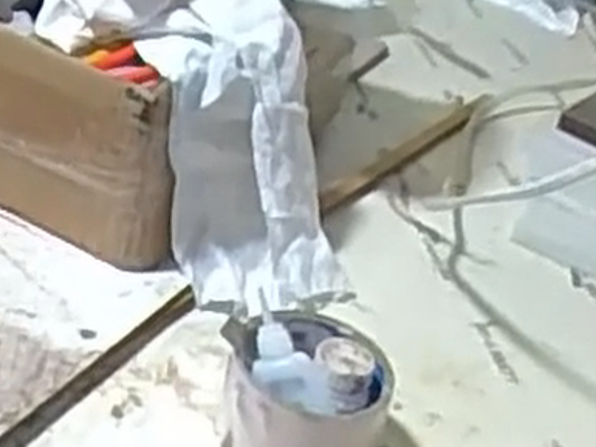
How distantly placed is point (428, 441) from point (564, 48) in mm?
547

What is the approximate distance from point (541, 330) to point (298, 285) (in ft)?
0.518

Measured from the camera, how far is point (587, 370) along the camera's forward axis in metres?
0.772

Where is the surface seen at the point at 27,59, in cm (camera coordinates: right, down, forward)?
(-16.3, -9.9, 69.2)

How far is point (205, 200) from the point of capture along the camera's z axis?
29.63 inches

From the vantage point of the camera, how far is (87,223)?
0.733 meters

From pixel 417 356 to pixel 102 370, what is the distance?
186mm

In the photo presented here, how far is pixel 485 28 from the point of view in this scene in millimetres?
1117

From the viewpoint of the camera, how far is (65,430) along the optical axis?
0.627 meters

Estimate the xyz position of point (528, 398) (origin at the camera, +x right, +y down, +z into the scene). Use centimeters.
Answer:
(12.8, 9.9, 74.2)

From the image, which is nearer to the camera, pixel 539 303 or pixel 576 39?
pixel 539 303

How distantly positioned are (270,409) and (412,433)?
0.349ft

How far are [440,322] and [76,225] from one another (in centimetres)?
23.4

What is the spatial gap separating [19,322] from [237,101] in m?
0.185

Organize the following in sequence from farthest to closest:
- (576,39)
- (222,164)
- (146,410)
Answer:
(576,39) > (222,164) > (146,410)

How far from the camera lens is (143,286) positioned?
0.719 metres

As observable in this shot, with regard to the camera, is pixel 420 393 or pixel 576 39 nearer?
pixel 420 393

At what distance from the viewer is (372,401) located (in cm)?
61.8

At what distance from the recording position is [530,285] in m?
0.832

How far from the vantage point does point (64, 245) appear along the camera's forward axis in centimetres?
74.4

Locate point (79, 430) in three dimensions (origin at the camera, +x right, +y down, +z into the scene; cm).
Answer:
(-11.7, 11.2, 63.3)

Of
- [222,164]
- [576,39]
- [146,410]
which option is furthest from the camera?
[576,39]
